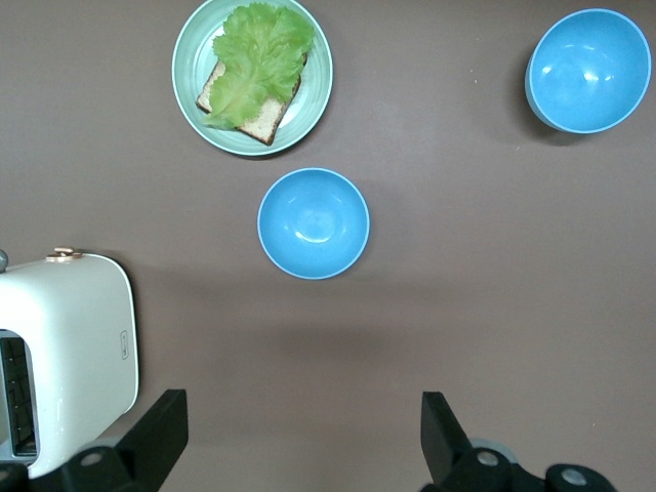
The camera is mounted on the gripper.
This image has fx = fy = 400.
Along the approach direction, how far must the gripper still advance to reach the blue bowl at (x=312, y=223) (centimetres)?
36.3 cm
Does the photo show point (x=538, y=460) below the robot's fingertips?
yes
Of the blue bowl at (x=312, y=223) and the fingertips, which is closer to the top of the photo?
the blue bowl at (x=312, y=223)
